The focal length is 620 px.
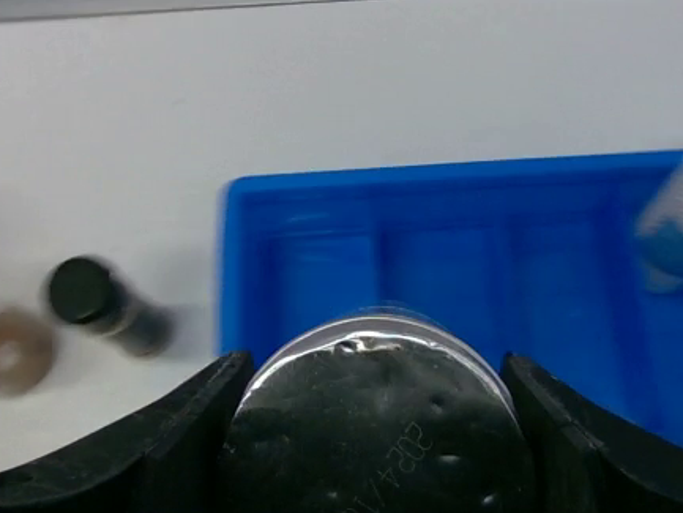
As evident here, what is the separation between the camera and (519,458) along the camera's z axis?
0.334 ft

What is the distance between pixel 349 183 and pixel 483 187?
8.5cm

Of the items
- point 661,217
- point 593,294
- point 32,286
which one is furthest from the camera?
point 32,286

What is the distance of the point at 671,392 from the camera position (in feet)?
1.32

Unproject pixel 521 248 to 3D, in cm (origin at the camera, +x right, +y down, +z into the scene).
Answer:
(13.0, -0.6, 44.3)

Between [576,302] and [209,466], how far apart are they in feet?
1.21

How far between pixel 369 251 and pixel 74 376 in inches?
8.77

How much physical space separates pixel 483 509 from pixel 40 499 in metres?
0.07

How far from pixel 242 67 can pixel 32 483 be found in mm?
483

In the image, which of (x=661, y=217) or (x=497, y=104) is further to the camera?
(x=497, y=104)

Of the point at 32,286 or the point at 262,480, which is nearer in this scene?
the point at 262,480

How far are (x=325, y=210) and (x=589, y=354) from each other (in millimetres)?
204

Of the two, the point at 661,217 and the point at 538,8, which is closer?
the point at 661,217

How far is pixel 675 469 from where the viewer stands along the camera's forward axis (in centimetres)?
7.4

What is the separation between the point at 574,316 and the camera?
1.391 feet

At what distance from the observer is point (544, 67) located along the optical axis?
0.50m

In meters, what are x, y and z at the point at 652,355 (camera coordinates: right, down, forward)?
(0.203, 0.065, 0.392)

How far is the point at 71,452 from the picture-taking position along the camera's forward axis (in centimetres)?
8.9

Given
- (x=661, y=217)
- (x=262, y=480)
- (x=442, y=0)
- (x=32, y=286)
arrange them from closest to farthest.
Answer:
(x=262, y=480)
(x=661, y=217)
(x=32, y=286)
(x=442, y=0)

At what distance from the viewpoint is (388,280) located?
17.43 inches

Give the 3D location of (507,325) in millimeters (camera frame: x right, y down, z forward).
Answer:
(115, 48, 425)

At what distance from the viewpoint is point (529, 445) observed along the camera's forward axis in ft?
0.37

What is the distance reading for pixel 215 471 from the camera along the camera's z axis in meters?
0.11
